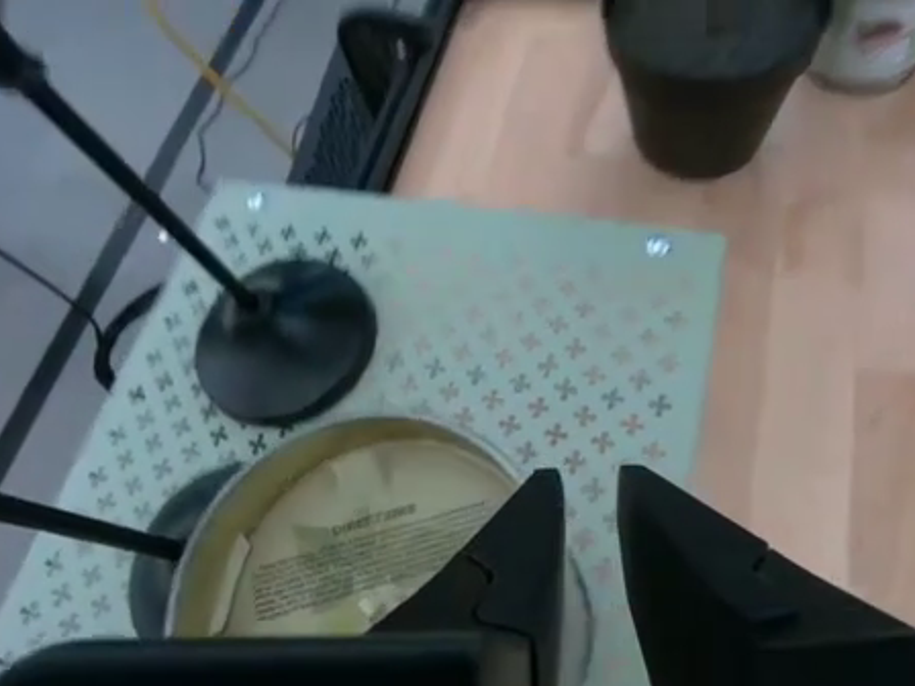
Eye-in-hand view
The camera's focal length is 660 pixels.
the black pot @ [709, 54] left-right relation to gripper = right
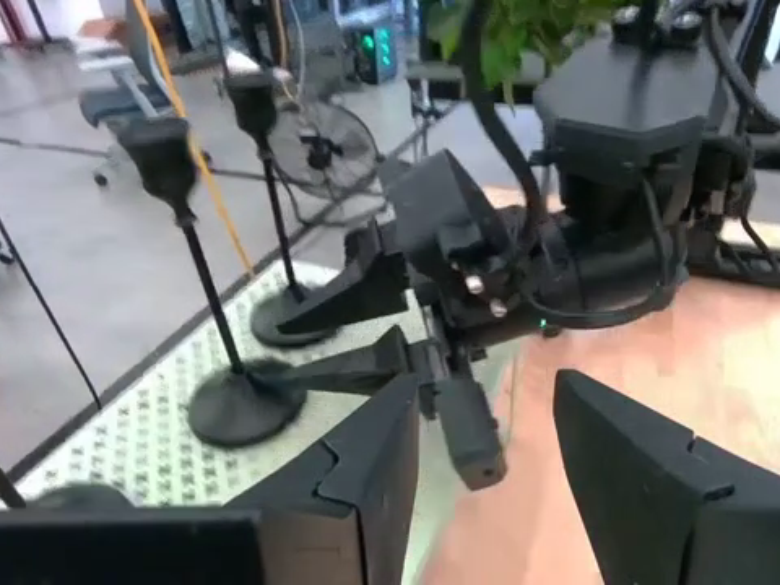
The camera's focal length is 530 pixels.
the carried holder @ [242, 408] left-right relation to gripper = left
